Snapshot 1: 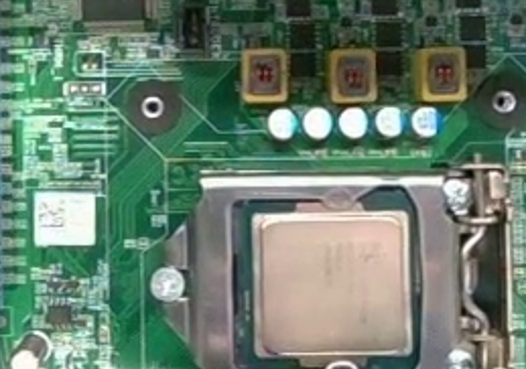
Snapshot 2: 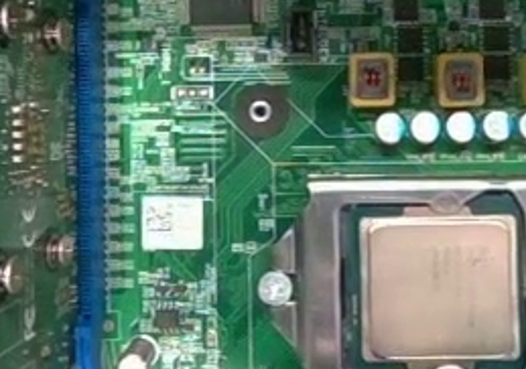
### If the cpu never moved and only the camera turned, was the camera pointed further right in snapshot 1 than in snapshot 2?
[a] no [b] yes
b

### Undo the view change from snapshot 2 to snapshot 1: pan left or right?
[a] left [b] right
a

